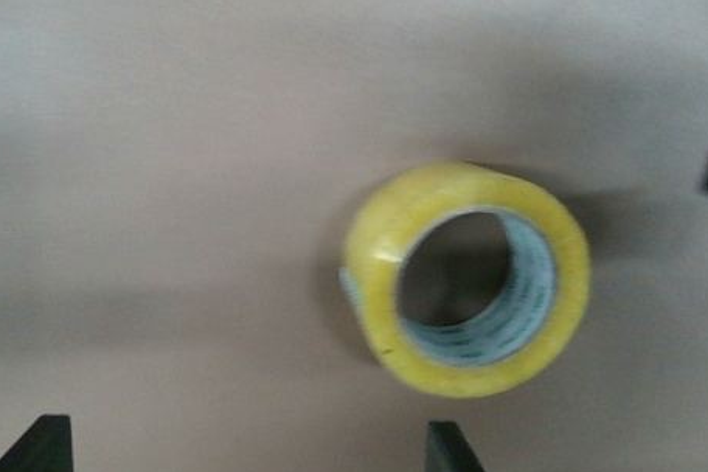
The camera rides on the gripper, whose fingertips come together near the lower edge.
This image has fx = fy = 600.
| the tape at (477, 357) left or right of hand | right |
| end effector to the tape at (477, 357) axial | 0.13 m |
